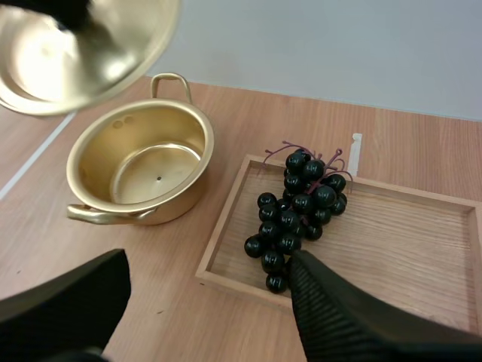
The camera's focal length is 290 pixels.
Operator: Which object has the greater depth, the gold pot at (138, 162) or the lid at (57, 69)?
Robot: It would be the gold pot.
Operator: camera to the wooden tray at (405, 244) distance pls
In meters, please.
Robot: Maybe 0.296 m.
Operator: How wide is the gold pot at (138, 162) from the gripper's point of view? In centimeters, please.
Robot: I'd estimate 16.1 cm.
